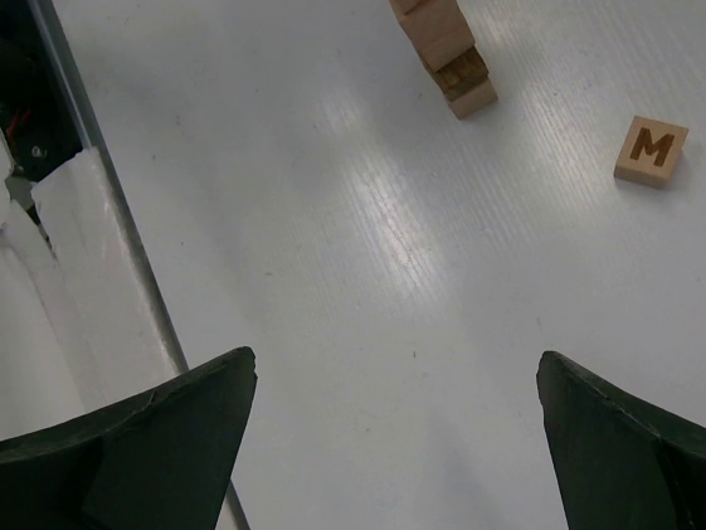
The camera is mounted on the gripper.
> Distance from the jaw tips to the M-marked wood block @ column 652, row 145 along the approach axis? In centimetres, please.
16.1 cm
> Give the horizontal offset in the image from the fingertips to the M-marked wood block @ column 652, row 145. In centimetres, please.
Right 13.7 cm
